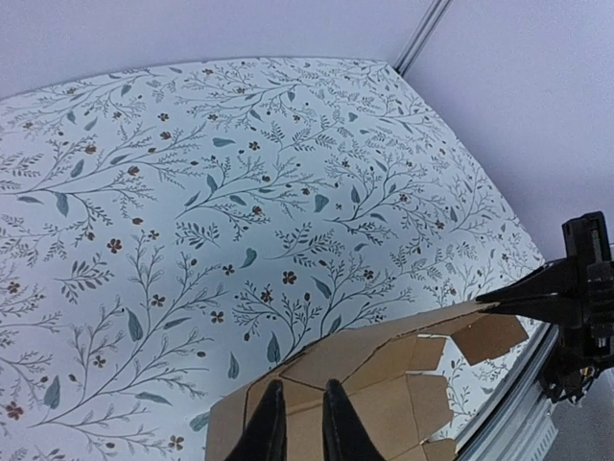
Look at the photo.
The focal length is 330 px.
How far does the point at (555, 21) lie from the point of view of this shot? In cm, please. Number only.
44.4
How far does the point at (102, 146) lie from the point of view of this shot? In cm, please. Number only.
36.8
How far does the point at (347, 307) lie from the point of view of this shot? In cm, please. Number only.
36.9
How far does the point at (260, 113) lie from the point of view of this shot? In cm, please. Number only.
49.5
